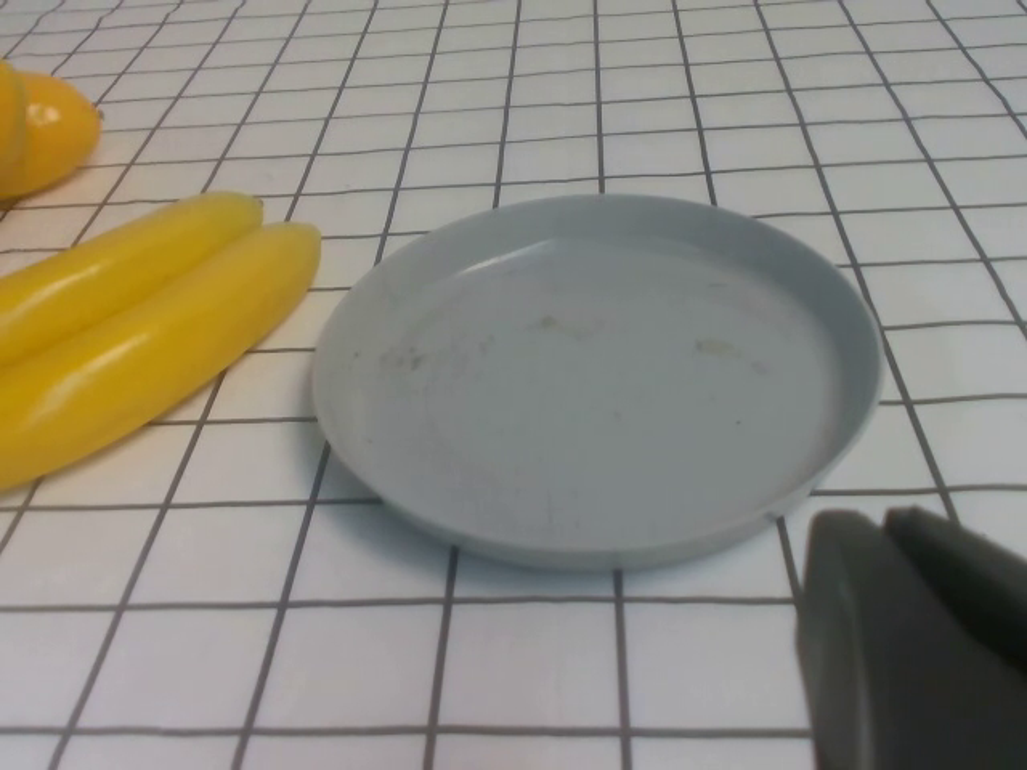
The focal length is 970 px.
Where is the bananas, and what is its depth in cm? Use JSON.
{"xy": [146, 321], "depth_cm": 34.5}
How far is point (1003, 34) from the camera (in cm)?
53.6
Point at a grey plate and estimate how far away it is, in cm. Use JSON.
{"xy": [594, 369], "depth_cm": 35.3}
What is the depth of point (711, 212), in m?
0.40
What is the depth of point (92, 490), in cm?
33.5
